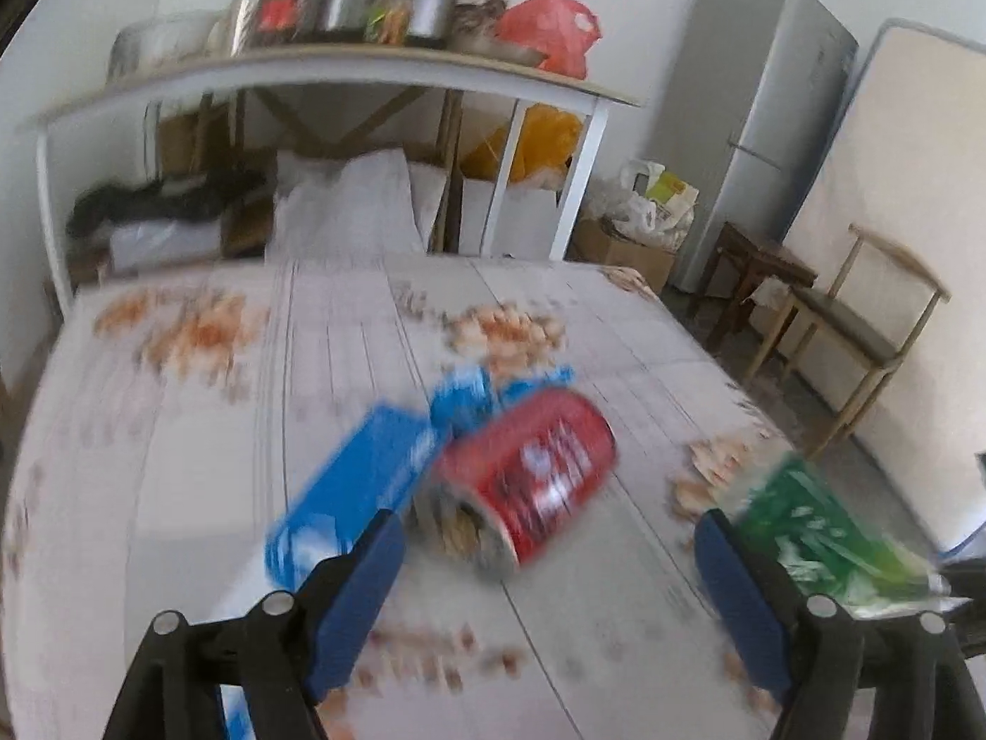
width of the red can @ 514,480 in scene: 57 mm
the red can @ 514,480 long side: 93 mm
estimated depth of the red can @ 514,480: 175 mm
